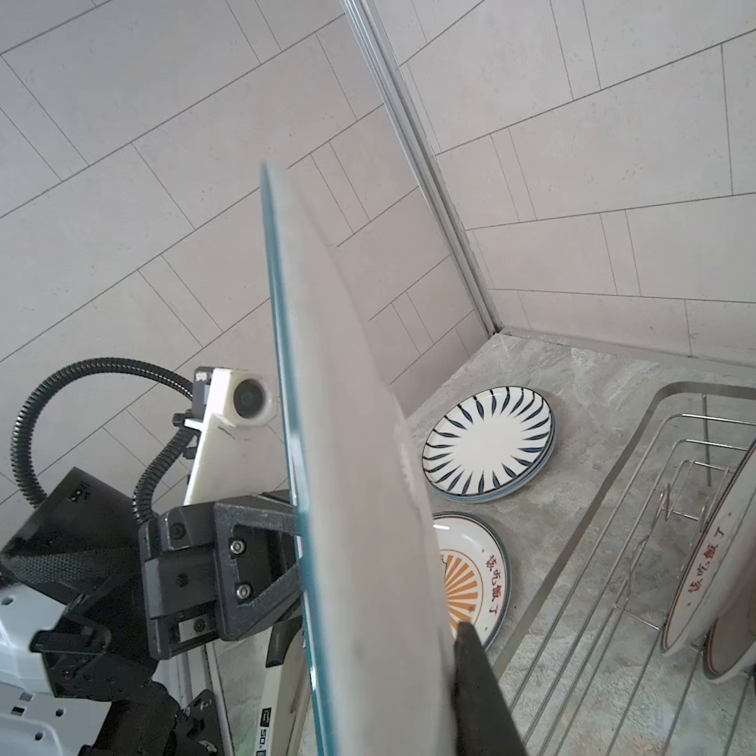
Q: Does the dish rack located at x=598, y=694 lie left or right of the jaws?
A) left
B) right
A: B
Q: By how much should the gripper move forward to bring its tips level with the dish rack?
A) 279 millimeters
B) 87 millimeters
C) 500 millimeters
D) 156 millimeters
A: D
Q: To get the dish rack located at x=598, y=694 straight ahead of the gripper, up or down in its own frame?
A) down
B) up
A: A
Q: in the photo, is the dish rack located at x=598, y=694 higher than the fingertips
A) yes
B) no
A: B
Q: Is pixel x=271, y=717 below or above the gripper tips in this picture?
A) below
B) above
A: A
